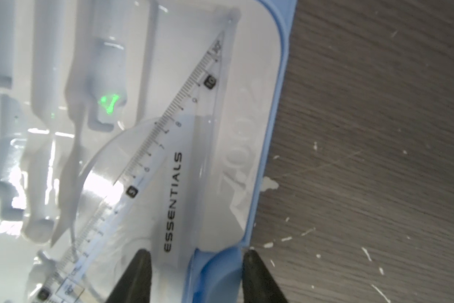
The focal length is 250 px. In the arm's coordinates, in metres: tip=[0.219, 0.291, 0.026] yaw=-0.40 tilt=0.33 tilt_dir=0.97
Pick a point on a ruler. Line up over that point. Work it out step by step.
Ruler: at (59, 293)
Spot straight below the gripper: (206, 261)
Error right in the picture ≈ -0.055 m
Error up in the picture ≈ -0.009 m
Picture right, in the arm's axes = (cos(yaw), sin(yaw)) = (cos(-0.40), sin(-0.40)) = (0.921, -0.389)
Picture up, in the arm's axes = (-sin(yaw), cos(yaw)) = (0.389, 0.921)
Move = error right × picture right + error up × picture up = -0.055 × (0.921, -0.389) + (-0.009) × (0.389, 0.921) = (-0.054, 0.013) m
Target = tip + move = (0.219, 0.291) + (-0.054, 0.013) = (0.165, 0.304) m
Length of the move = √((-0.054)² + 0.013²) = 0.056 m
Lined up before the move (within 0.02 m)? 0.056 ≥ 0.02, so no
